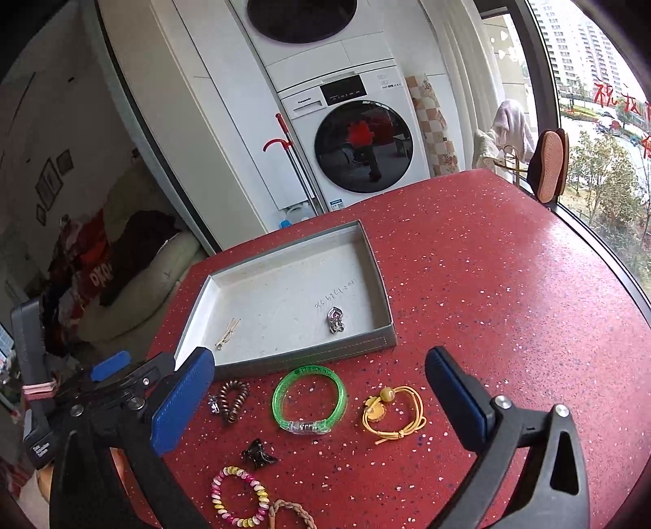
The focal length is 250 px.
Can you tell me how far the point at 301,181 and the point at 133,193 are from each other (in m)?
1.137

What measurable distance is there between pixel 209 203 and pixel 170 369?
1.004 metres

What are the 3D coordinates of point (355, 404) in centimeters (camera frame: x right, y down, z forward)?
(3.4, 11.7, 20.9)

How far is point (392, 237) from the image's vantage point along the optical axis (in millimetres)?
374

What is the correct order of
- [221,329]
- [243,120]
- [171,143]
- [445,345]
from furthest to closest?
[243,120] → [171,143] → [221,329] → [445,345]

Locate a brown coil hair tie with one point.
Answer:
(234,399)

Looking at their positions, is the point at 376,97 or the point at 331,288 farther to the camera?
the point at 376,97

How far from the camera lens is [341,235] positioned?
39.2 centimetres

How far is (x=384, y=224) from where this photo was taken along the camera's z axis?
408 mm

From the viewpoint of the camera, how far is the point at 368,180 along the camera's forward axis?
121.7 centimetres

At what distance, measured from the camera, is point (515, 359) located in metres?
0.170

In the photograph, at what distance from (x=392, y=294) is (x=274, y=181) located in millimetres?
1159

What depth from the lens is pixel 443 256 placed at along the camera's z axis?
0.303 meters

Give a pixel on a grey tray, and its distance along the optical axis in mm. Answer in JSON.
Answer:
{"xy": [309, 358], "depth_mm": 246}

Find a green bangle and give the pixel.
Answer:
[309,399]

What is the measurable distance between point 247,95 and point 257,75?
0.367 ft

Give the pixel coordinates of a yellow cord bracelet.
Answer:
(393, 409)

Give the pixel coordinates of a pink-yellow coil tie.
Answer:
(240,497)

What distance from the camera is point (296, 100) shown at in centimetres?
95.0

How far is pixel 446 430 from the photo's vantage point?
0.519 feet

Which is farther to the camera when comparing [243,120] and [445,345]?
[243,120]

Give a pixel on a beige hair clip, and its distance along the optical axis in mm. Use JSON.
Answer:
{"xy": [227, 334], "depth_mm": 342}

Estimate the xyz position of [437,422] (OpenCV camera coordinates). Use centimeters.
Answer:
(9.9, 12.1, 16.7)
